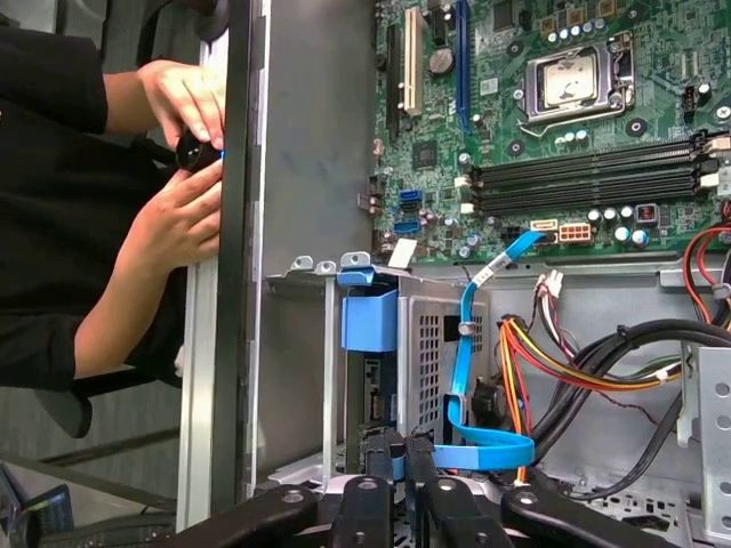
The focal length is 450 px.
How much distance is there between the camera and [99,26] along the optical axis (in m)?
2.188

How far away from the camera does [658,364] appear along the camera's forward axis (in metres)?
0.265

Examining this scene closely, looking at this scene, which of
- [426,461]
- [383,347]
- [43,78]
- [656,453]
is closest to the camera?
[426,461]

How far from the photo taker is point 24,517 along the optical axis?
2.956ft

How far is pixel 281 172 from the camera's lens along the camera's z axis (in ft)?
0.989

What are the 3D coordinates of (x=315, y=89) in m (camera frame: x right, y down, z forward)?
(-0.037, -0.141, 0.335)

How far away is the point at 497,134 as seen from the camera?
1.100ft

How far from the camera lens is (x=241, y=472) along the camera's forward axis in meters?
0.240

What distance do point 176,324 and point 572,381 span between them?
751 millimetres

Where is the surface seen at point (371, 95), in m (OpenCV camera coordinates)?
(0.006, -0.163, 0.399)

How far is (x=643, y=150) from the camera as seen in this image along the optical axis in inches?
10.96

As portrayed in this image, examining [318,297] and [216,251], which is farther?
[216,251]

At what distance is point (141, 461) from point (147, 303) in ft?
5.326

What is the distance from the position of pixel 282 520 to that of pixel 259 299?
6.14 inches

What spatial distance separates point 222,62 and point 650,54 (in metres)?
0.451

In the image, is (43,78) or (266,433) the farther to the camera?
(43,78)

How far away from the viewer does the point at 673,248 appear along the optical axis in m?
0.271
